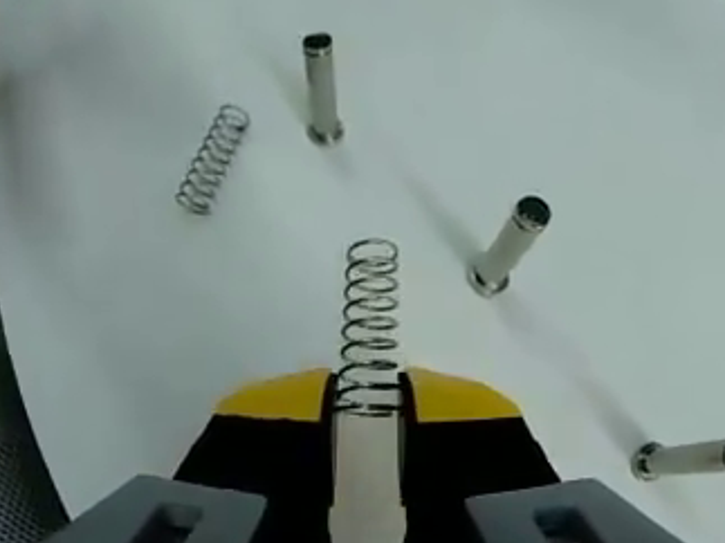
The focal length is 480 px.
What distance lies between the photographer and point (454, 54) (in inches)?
9.42

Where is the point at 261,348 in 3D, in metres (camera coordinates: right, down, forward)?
(-0.039, 0.031, 0.181)

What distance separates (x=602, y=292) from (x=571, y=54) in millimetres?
148

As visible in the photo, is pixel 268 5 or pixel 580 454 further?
pixel 268 5

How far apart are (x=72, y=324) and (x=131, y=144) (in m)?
0.10

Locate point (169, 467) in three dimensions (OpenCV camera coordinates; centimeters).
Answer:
(-7.2, 7.9, 16.3)

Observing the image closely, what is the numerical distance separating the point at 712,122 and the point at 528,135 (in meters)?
0.14

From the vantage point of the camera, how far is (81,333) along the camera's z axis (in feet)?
0.59

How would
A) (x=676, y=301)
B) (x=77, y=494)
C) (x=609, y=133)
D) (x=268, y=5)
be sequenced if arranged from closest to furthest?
(x=77, y=494) < (x=676, y=301) < (x=609, y=133) < (x=268, y=5)

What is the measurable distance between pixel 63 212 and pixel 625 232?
27.0 centimetres

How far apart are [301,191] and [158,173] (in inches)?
2.81

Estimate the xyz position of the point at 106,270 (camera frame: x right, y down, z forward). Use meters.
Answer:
(-0.113, 0.004, 0.191)

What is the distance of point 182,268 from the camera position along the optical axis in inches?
7.58

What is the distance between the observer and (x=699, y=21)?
0.27 metres

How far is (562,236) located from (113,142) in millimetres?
224

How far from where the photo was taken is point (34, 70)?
235 millimetres

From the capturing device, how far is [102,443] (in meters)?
0.16

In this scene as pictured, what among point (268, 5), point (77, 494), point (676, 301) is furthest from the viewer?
point (268, 5)

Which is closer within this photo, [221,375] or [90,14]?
[221,375]

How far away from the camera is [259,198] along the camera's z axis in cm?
20.5

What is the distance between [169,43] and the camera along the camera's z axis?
9.53 inches

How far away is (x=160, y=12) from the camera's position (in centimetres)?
25.3

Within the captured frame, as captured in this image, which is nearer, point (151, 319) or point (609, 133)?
point (151, 319)
